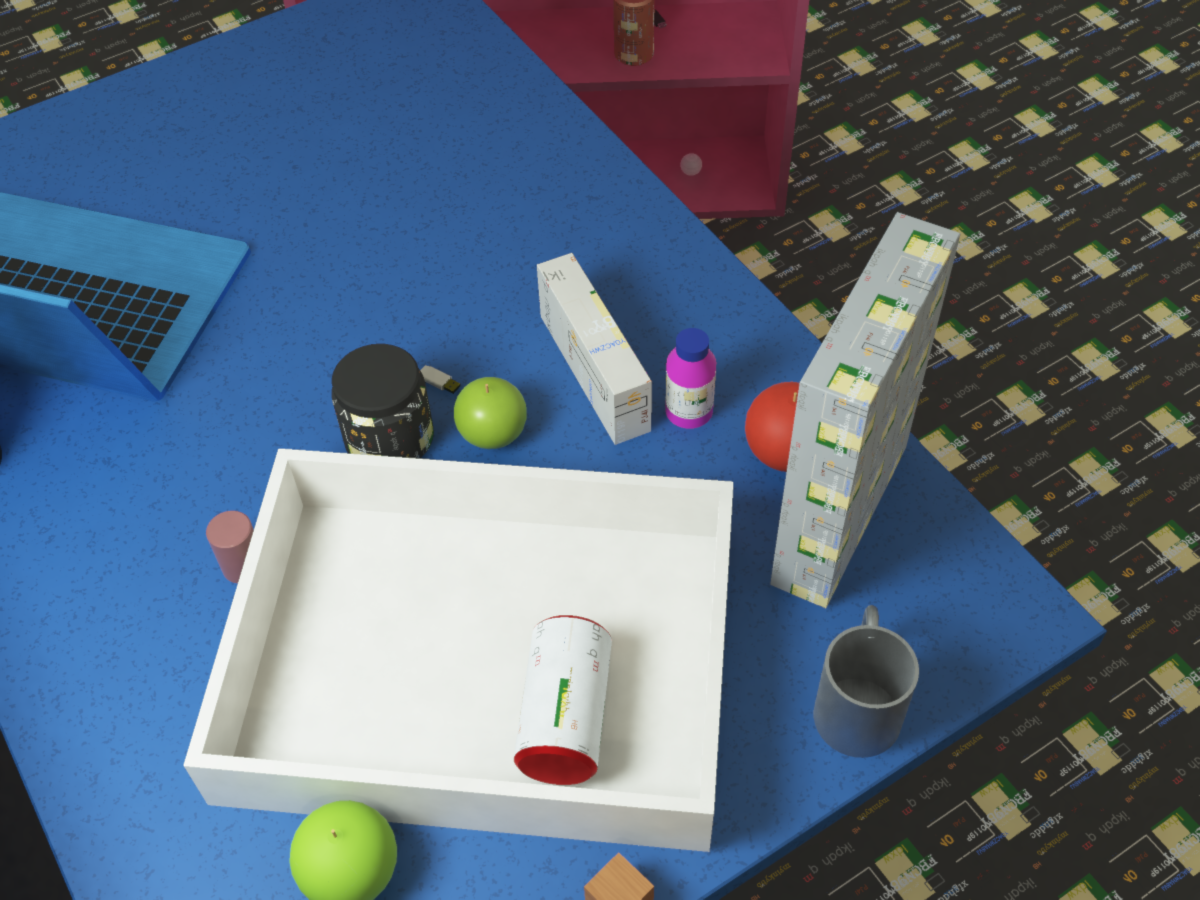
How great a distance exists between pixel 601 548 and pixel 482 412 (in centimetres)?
16.5

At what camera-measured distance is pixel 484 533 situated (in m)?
1.272

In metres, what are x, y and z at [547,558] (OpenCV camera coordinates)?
(-0.047, 0.097, 1.255)

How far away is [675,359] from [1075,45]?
1.941 m

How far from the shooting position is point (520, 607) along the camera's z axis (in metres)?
1.226

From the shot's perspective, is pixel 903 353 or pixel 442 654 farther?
pixel 442 654

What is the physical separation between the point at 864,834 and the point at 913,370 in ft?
3.044

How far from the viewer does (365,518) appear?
128.5cm

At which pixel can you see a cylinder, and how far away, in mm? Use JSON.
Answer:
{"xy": [230, 542], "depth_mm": 1203}

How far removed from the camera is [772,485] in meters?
1.301

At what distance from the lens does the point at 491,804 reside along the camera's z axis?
1.064 m

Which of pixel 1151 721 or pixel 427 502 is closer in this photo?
pixel 427 502

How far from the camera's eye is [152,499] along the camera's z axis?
1306 millimetres

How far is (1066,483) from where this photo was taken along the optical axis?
220.6cm

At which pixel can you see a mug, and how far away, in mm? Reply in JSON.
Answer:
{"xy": [868, 679], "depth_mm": 1173}

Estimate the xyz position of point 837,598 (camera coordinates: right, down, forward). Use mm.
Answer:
(207, 129, 1228)

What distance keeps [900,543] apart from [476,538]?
380 millimetres

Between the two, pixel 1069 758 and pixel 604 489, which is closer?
pixel 604 489

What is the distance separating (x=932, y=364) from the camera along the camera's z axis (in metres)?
2.356
